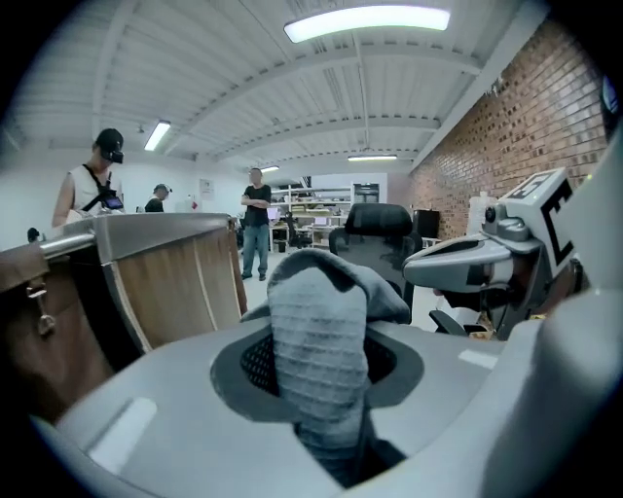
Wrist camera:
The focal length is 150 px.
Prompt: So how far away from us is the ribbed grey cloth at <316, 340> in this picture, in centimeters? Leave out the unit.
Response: 7.7

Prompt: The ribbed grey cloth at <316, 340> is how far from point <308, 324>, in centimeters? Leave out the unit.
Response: 1.1

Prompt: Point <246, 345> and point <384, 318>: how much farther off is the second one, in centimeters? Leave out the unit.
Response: 2.6

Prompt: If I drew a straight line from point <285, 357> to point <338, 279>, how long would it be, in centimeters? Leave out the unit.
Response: 6.0

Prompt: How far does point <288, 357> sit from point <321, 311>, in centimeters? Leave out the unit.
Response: 3.6

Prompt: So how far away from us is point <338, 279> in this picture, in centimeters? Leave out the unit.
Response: 9.4

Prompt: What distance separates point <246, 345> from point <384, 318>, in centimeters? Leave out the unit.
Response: 8.9

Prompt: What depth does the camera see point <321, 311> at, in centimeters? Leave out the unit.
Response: 8.2

